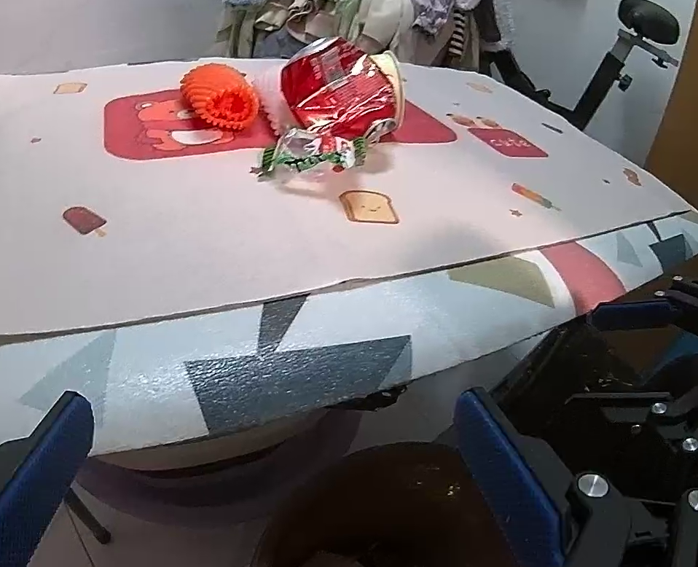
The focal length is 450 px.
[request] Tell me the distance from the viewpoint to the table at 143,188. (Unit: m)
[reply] 0.296 m.
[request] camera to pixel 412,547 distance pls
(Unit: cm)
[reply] 44.2 cm.
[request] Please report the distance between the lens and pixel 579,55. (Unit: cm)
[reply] 129.8 cm.
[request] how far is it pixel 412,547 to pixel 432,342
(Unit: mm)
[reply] 327 mm.
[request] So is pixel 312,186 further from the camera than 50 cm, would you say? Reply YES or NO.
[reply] NO.
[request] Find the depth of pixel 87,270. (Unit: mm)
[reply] 224 mm.
